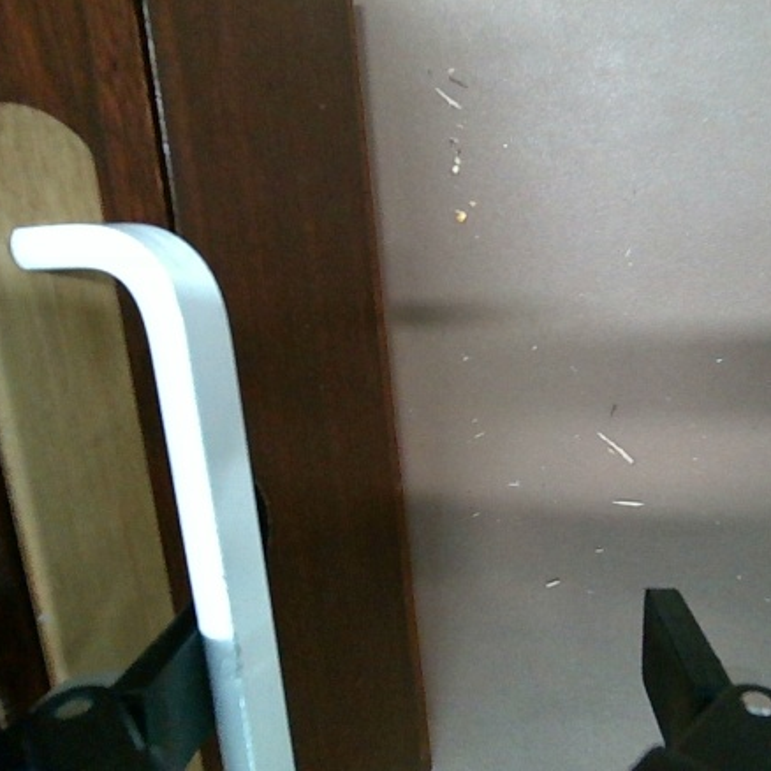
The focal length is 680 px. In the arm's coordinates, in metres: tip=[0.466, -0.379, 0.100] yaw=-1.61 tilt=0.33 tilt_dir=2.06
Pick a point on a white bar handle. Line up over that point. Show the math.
White bar handle: pixel (171, 282)
Spot straight below the gripper: (540, 447)
Offset right in the image: about -0.032 m
Offset up in the image: about 0.085 m
Image right, in the arm's axes = (cos(yaw), sin(yaw)) = (cos(-1.61), sin(-1.61)) = (-0.039, -0.999)
Image up, in the arm's axes = (-sin(yaw), cos(yaw)) = (0.999, -0.039)
Move = offset right * image right + offset up * image up = -0.032 * (-0.039, -0.999) + 0.085 * (0.999, -0.039) = (0.086, 0.029) m
Goal = tip + move = (0.466, -0.379) + (0.086, 0.029) = (0.552, -0.350) m
Distance to move = sqrt(0.086^2 + 0.029^2) = 0.091 m
Lined up before moving (within 0.02 m)? 0.091 >= 0.02, so no
